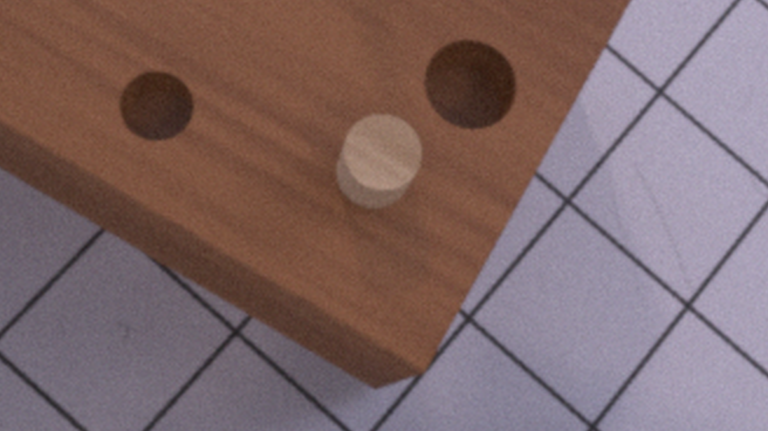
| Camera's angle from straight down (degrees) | 15° |
